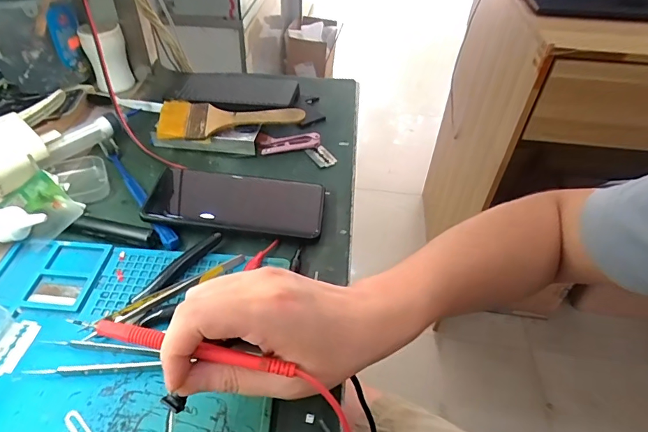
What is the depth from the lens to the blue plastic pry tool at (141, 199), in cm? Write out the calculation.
Opposite edges: (107, 157), (177, 249)
True size across the line of sight ≈ 11.5 cm
Size in pixels = √((177 − 107)² + (249 − 157)²) = 116 px
Focal length ≈ 420 px
Distance from the camera = focal length × true size ÷ size in pixels = 420 × 11.5 ÷ 116 = 41.6 cm
